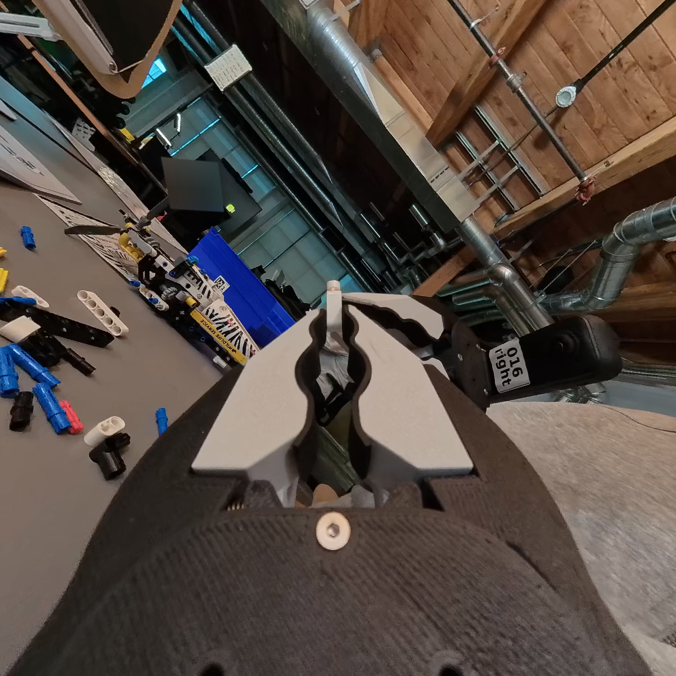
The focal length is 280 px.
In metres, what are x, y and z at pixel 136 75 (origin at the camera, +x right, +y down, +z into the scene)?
(-0.293, -0.382, 0.413)

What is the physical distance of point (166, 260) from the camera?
11.74 inches

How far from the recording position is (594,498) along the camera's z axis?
0.198 m

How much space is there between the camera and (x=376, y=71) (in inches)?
101.92

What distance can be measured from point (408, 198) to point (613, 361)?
4385mm

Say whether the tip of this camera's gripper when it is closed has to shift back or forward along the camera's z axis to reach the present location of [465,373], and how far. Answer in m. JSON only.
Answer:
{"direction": "forward", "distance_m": 0.065}

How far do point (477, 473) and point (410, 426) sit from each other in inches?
0.70

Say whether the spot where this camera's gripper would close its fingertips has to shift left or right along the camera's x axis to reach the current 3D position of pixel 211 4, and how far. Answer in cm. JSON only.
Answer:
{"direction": "left", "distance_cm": 197.2}

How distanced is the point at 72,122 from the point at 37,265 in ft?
14.637

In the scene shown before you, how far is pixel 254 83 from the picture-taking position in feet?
15.052

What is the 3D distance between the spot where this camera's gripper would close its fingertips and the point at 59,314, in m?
0.166

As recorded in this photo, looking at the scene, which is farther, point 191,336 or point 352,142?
point 352,142

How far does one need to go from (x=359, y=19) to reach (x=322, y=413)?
3570 mm

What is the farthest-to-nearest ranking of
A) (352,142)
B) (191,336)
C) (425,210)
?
(352,142)
(425,210)
(191,336)

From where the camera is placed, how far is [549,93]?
2.186 metres

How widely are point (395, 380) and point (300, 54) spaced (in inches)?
206.07

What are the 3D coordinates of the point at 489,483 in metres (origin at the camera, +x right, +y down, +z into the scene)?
(0.033, 0.032, 0.062)

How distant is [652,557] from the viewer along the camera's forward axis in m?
0.158

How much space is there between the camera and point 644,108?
185.7 cm

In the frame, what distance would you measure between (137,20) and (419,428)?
60.8 centimetres

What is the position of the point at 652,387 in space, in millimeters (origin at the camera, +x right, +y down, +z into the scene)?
(2792, 443, 2520)

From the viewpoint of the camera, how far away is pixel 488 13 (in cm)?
214.3

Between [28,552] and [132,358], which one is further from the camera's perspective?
[132,358]

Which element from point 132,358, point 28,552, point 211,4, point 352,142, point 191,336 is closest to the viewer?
point 28,552

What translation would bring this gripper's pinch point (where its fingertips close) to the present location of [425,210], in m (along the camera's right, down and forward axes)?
(0.973, -1.405, 3.001)

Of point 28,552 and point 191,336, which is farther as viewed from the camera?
point 191,336

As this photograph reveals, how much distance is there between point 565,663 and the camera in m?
0.037
